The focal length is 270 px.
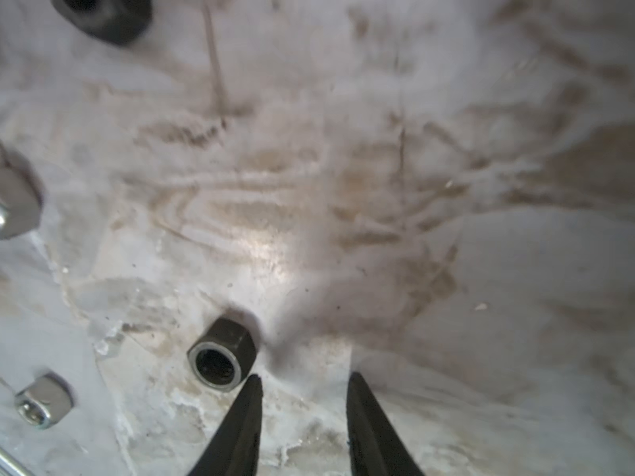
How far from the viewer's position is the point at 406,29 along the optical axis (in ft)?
0.21

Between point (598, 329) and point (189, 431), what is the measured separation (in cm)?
15.8

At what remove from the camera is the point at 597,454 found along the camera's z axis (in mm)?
91

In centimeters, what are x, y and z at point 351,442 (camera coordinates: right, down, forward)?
(1.1, 6.3, 8.9)

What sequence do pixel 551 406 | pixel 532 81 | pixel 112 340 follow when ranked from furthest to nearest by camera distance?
1. pixel 112 340
2. pixel 551 406
3. pixel 532 81

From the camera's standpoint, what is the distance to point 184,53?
74mm

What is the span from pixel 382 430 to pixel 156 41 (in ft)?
0.38

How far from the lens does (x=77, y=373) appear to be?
12.5 cm

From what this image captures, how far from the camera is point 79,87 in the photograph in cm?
8.2

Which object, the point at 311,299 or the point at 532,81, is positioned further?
the point at 311,299

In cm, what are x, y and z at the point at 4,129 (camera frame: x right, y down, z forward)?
(-11.3, -3.7, 9.1)

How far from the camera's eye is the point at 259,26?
2.71 inches

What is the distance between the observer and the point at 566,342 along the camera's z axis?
81mm

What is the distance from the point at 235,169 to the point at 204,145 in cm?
1.2

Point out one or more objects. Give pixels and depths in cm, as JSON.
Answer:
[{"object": "black hex nut", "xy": [223, 357], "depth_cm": 9.5}]

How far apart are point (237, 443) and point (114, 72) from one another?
0.10 m

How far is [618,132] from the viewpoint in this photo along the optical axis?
0.06 meters
